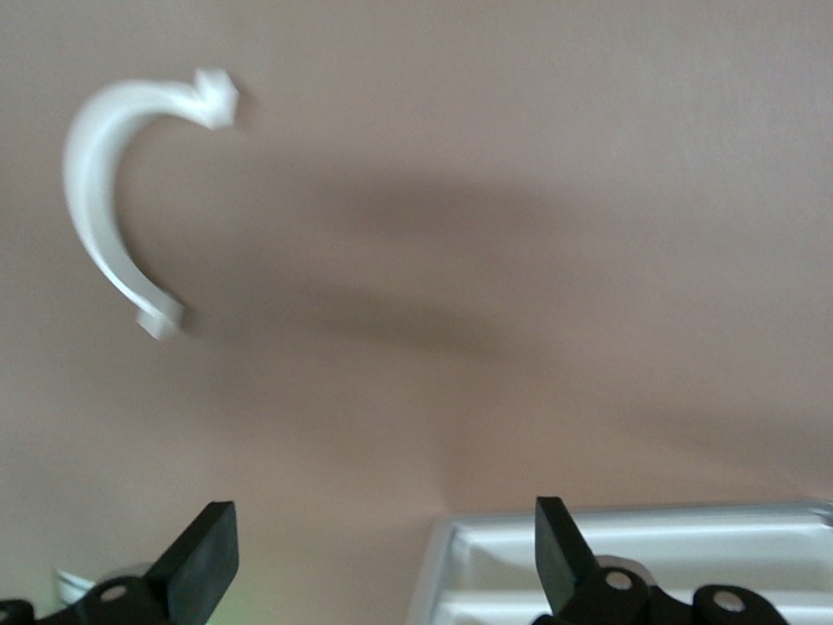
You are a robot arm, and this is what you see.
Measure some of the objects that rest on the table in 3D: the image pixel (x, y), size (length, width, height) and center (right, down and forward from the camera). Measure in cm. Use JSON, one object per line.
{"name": "white curved plastic piece", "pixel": [102, 130], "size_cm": [19.8, 12.0, 2.1], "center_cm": [-20.9, -9.0, 36.8]}

